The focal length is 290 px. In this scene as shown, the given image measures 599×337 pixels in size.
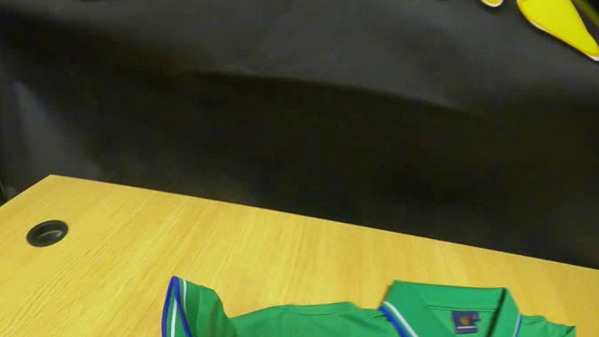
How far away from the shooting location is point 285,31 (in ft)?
0.867

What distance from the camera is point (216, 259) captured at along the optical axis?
25.7 centimetres

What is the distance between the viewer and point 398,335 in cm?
20.7

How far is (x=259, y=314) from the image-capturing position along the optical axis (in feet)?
0.684

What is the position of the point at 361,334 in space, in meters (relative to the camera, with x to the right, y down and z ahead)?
(0.067, 0.151, 0.206)

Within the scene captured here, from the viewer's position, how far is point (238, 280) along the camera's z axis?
23.9cm

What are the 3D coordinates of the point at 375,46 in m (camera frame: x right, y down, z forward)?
(0.090, -0.143, 0.266)

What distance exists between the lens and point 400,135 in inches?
12.17

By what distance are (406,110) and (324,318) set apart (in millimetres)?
249

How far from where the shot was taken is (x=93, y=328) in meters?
0.144

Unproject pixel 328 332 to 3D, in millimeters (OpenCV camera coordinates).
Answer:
(35, 148, 202)

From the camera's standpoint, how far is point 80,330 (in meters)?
0.138

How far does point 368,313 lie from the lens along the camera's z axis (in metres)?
0.231
